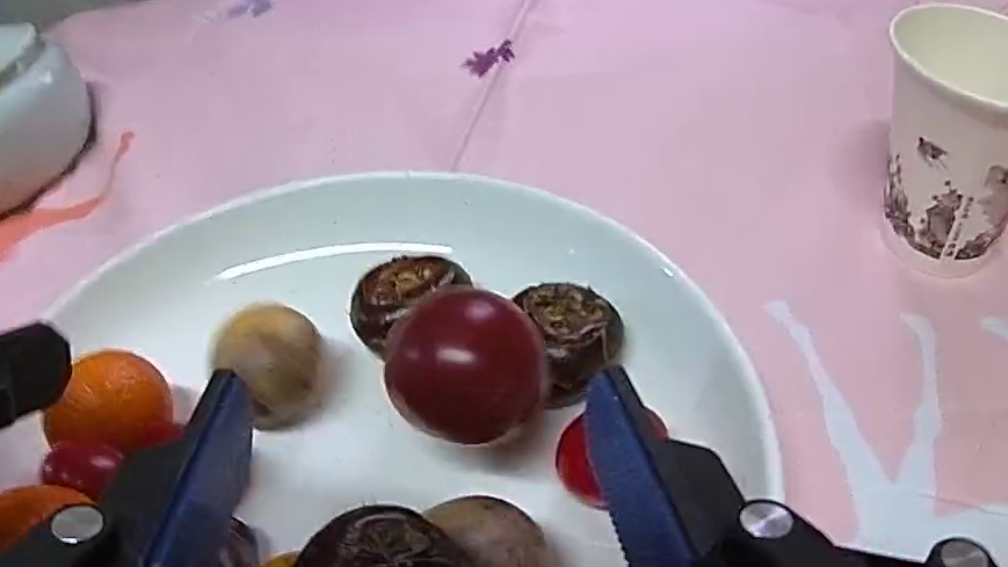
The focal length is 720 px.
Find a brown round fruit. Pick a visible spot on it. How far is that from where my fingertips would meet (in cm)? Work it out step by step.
Where the fingertips would meet: at (429, 399), depth ≈ 12.9 cm
Brown round fruit: at (269, 363), depth ≈ 21.4 cm
Forward = object depth − fingertip depth = 21.4 − 12.9 = 8.5 cm
Right of the fingertips ≈ -4.9 cm
Down from the fingertips ≈ 1.3 cm
Total distance = √(forward² + right² + down²) = √(8.5² + (-4.9)² + 1.3²) = 9.9 cm
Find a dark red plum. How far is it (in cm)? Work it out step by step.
Pixel: (462, 365)
Edges: (416, 304), (518, 431)
Span in the image = √((518 − 416)² + (431 − 304)²) = 163 px
Actual span ≈ 4.1 cm
Distance from the camera = focal length × actual span / span in the image = 720 × 4.1 / 163 = 18.1 cm
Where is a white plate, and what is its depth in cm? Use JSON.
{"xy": [710, 361], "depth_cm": 18.7}
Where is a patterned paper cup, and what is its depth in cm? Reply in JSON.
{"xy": [971, 153], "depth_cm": 18.0}
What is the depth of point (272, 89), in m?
0.40
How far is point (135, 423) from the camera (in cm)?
19.7
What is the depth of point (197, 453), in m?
0.10
